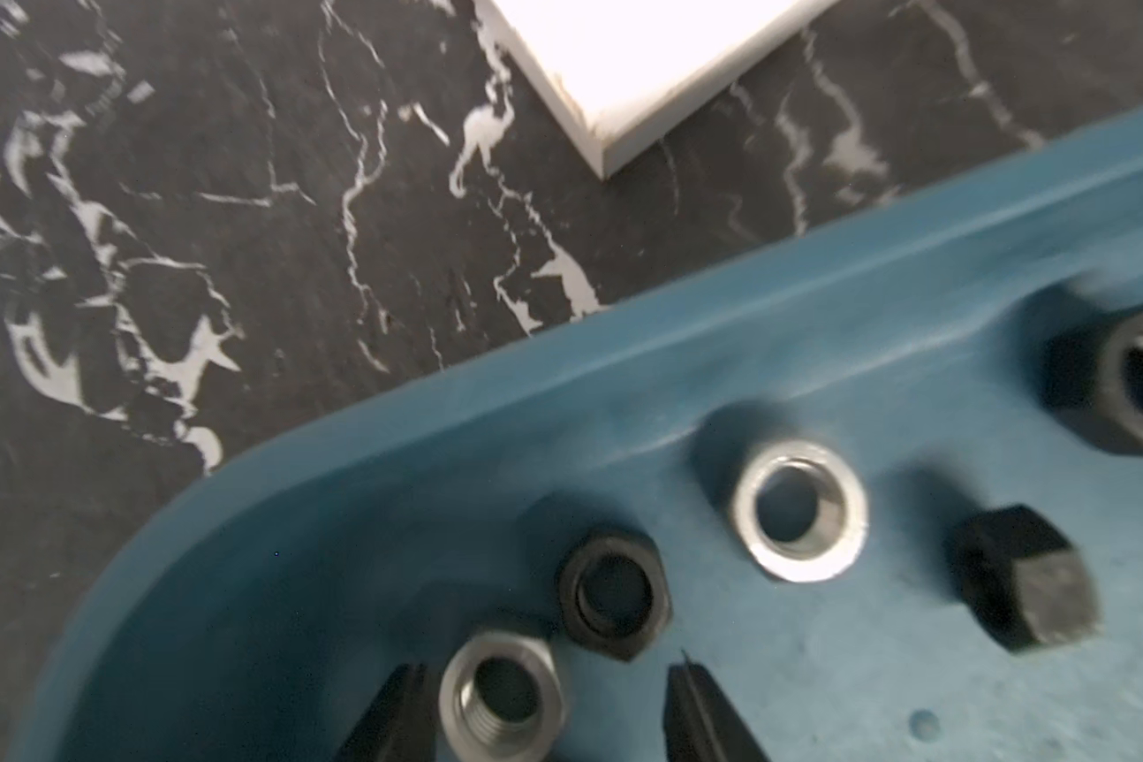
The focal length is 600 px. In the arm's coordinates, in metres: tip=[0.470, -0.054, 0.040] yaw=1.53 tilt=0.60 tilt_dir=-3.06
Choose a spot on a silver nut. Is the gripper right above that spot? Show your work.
Silver nut: at (505, 706)
Spot straight below the gripper: (564, 648)
Offset right in the image ≈ -0.012 m
Offset up in the image ≈ -0.013 m
Image right, in the arm's axes = (cos(yaw), sin(yaw)) = (cos(1.53), sin(1.53)) = (0.041, 0.999)
Image up, in the arm's axes = (-sin(yaw), cos(yaw)) = (-0.999, 0.041)
Move = offset right × image right + offset up × image up = -0.012 × (0.041, 0.999) + (-0.013) × (-0.999, 0.041) = (0.012, -0.013) m
New position = tip + move = (0.470, -0.054) + (0.012, -0.013) = (0.482, -0.067) m
Length of the move = √(0.012² + (-0.013)²) = 0.018 m
Lined up (within 0.02 m)? 0.018 < 0.02, so yes
